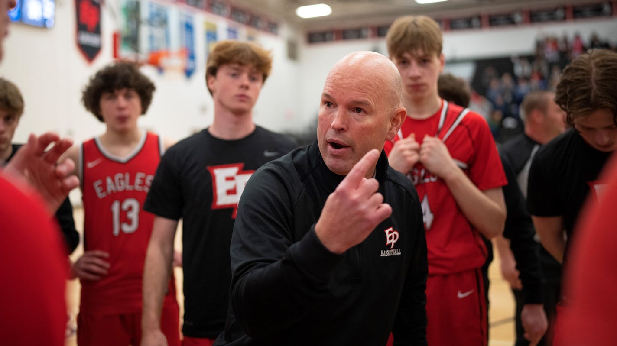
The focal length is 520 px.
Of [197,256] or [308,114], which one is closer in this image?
[197,256]

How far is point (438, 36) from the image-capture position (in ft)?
8.87

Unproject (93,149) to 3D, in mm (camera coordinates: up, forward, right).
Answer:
(144, 3172, -1318)

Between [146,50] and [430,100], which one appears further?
[146,50]

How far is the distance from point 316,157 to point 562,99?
1.30 meters

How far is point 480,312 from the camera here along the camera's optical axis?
2518 millimetres

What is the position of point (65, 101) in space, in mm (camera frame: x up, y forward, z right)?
(1292, 9281, -4362)

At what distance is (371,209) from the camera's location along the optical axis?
52.6 inches

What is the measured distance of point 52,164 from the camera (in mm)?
1595

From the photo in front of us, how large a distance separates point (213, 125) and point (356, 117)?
125 cm

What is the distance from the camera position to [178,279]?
6930 millimetres

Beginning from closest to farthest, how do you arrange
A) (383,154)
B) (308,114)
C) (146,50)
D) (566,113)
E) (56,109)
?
(383,154) → (566,113) → (56,109) → (146,50) → (308,114)

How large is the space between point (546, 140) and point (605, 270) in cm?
372

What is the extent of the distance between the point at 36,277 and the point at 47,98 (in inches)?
357

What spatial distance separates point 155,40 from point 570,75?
10.8 m

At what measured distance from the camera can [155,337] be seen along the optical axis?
2479 mm

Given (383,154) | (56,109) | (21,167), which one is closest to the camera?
(21,167)

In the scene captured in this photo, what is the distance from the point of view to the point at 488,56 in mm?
16469

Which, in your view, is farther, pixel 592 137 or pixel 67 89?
pixel 67 89

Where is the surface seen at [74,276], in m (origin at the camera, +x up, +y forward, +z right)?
(-0.60, 3.00, -1.36)

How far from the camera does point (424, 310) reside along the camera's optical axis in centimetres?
200

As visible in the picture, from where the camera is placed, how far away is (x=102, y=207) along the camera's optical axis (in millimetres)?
3023

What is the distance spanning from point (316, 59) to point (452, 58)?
4792 millimetres
